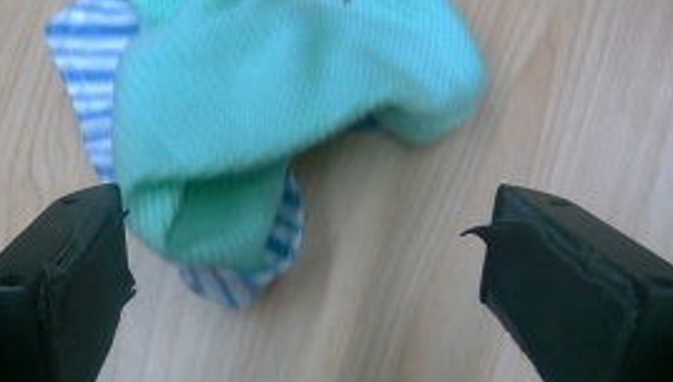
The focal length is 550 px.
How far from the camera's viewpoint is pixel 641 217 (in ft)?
0.547

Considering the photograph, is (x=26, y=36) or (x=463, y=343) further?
(x=26, y=36)

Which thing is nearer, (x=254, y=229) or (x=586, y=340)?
(x=586, y=340)

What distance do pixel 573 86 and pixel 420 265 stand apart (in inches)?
2.84

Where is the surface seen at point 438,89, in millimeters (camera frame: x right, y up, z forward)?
(28, 29, 162)

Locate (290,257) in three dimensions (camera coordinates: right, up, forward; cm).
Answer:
(-1.4, -2.0, 16.0)

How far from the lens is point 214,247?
14.4 cm

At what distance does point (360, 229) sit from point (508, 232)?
7.7 centimetres

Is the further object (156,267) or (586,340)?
(156,267)

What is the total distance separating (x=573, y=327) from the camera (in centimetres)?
8.4

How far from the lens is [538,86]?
180 millimetres

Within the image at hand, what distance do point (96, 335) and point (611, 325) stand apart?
0.076 metres

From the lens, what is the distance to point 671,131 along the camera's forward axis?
172 millimetres

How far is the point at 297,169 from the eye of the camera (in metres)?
0.182

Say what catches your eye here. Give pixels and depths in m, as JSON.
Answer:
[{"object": "blue-and-white striped cloth", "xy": [89, 69], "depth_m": 0.173}]

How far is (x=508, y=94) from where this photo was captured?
181mm

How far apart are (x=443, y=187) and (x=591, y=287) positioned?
96 mm

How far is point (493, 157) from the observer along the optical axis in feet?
0.578
